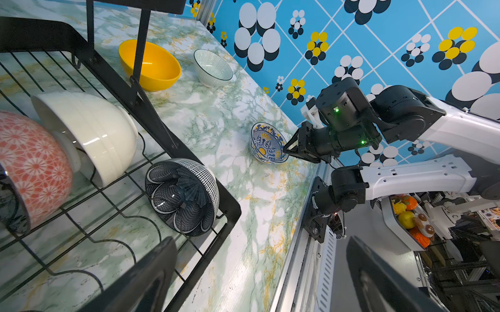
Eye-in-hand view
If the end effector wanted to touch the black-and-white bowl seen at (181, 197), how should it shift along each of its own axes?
left 12.8 cm, down 11.3 cm, forward 16.2 cm
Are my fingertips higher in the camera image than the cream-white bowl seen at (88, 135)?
no
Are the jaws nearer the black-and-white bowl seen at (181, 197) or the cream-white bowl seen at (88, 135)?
the cream-white bowl
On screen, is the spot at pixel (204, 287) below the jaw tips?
yes
